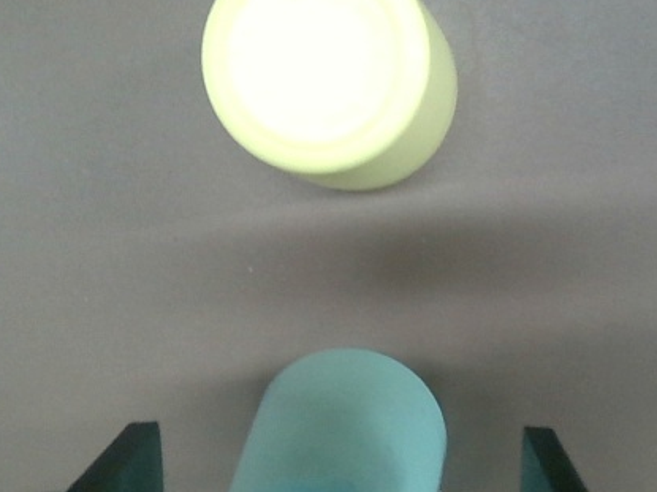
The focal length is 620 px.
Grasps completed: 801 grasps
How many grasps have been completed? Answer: 801 grasps
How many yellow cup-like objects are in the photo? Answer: There is one yellow cup-like object.
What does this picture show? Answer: A pale yellow cup-like object and a light blue-green one sit on a greyish surface, with two dark gripper tips at the bottom edge.
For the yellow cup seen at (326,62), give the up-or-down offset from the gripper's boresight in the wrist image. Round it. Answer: 10 centimeters up.
